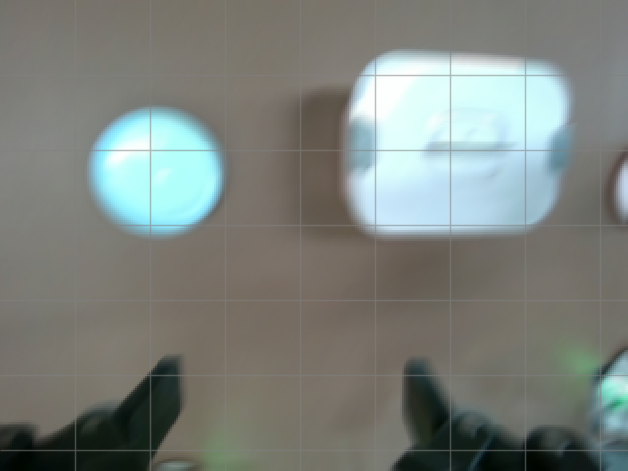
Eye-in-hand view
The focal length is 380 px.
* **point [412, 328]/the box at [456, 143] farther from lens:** point [412, 328]
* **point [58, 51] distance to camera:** 53.7 cm
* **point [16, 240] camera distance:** 57.2 cm
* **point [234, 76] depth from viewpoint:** 59.1 cm
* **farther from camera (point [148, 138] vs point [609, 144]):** point [609, 144]
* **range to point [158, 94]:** 57.4 cm
